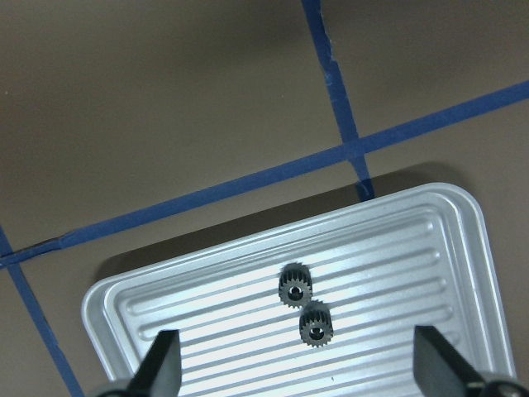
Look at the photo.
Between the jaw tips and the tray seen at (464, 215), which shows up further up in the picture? the tray seen at (464, 215)
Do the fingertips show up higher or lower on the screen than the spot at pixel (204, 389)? higher
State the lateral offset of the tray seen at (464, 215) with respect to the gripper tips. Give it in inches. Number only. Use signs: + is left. -4
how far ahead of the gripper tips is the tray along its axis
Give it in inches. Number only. 3
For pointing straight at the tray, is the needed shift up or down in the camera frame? up
